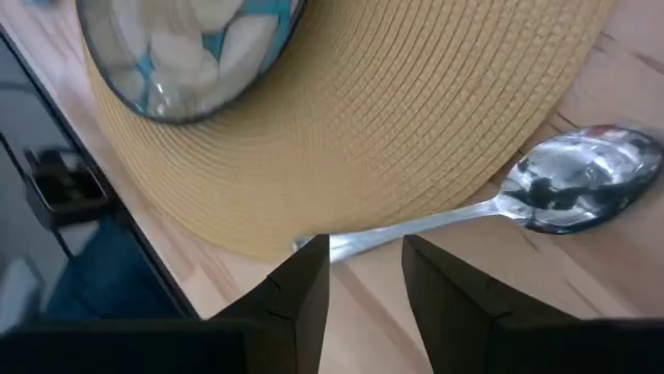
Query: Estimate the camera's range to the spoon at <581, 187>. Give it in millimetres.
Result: 131
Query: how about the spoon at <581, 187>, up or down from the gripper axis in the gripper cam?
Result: up
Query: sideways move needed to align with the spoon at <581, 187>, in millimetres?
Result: right: 86
